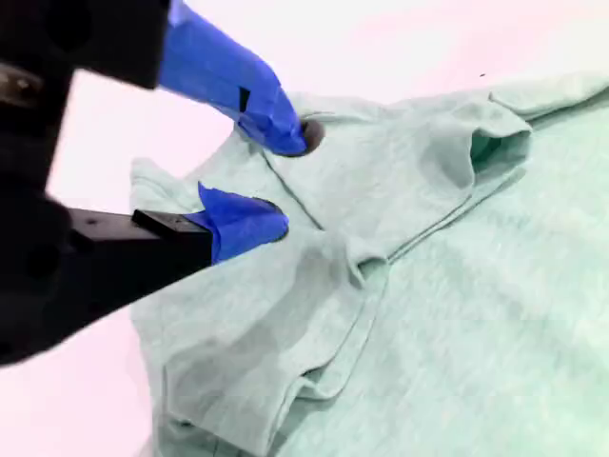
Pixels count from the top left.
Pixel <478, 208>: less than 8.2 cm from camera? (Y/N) N
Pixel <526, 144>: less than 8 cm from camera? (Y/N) N
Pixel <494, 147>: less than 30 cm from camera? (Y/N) Y
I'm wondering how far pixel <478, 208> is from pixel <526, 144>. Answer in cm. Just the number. 4.3
